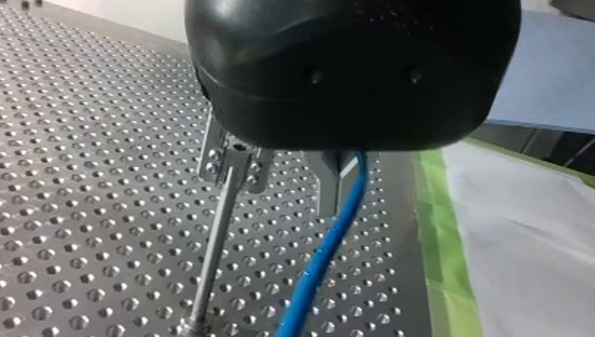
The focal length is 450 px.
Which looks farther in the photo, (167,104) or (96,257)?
(167,104)

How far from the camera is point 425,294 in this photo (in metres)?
0.339

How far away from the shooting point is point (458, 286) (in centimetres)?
35.9

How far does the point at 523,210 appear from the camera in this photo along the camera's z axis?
0.522 meters

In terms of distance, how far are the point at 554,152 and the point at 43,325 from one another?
1.206m

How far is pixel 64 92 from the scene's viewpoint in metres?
0.442

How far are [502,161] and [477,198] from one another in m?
0.149

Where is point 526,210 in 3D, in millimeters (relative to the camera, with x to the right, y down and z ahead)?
(270, 50, 526)

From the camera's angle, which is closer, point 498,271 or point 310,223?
point 310,223

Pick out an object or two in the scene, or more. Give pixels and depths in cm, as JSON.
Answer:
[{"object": "thin metal post", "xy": [213, 252], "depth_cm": 23.2}]

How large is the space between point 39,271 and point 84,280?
0.083ft

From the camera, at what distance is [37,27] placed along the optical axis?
55.5 centimetres

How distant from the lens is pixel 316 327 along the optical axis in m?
0.284

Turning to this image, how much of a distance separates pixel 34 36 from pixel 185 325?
0.438 m

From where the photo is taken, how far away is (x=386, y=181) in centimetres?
47.2

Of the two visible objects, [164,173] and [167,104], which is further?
[167,104]

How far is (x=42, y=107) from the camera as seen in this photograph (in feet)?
1.343

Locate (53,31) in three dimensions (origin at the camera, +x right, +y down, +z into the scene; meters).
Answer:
(-0.295, -0.165, 0.555)
